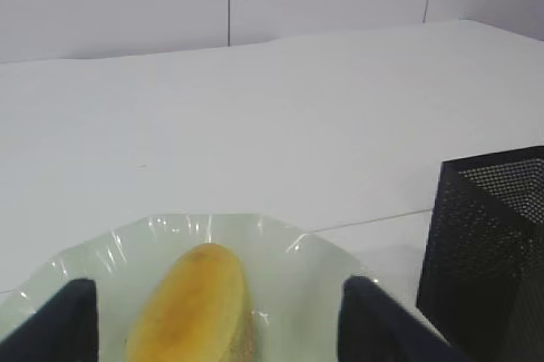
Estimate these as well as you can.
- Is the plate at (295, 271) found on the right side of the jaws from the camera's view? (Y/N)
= Y
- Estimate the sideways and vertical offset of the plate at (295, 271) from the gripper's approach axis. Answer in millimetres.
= 51 to the right, then 109 down
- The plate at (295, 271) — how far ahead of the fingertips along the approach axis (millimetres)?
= 200
